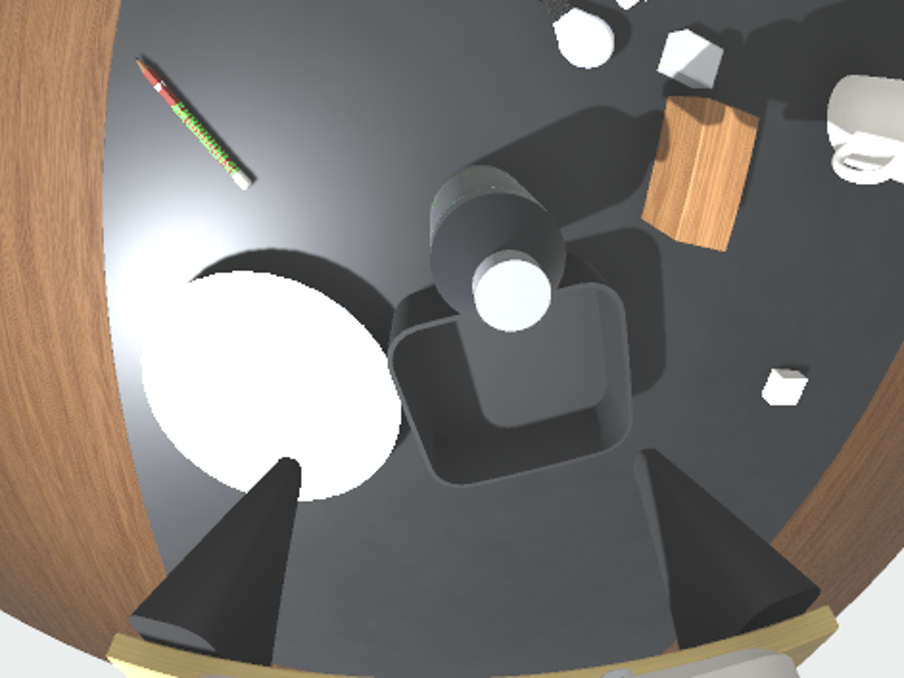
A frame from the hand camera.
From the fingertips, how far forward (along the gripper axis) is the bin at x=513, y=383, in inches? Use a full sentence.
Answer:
In the gripper's forward direction, the gap from the tips to the bin at x=513, y=383 measures 8.7 inches.
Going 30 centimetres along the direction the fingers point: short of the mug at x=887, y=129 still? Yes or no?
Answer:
no
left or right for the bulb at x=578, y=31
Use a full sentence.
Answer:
Relative to the gripper, the bulb at x=578, y=31 is on the right.
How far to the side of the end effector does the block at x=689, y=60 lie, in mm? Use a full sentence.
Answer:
In the left-right direction, the block at x=689, y=60 is displaced from the claw by 146 millimetres right.
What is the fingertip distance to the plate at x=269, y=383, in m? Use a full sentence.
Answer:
The separation between the fingertips and the plate at x=269, y=383 measures 0.288 metres.
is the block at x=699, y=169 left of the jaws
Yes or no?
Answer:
no
